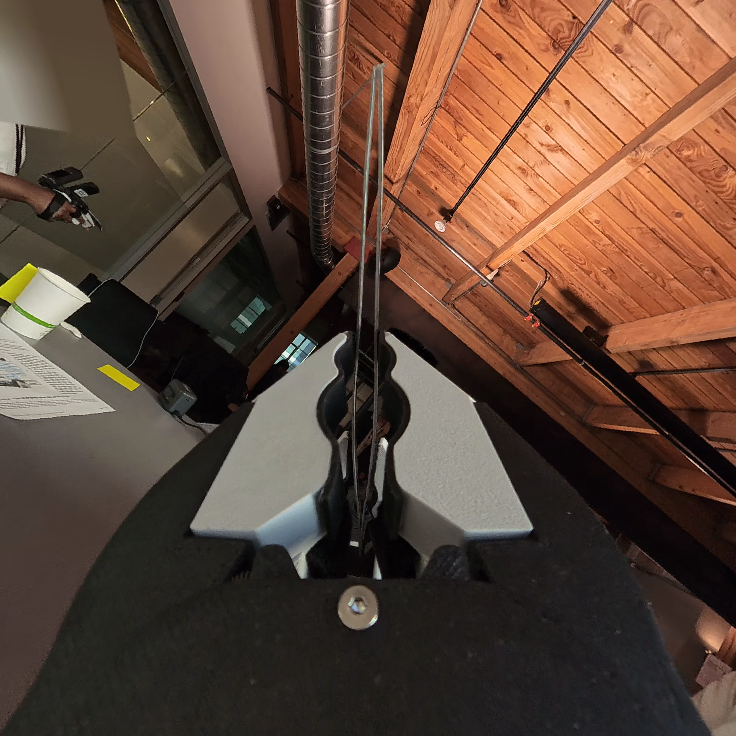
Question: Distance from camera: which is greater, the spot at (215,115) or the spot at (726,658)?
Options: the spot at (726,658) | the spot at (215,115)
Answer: the spot at (726,658)

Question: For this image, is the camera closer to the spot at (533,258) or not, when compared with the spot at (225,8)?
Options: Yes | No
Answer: No

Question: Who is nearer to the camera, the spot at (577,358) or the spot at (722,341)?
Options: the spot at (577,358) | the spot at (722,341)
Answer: the spot at (722,341)

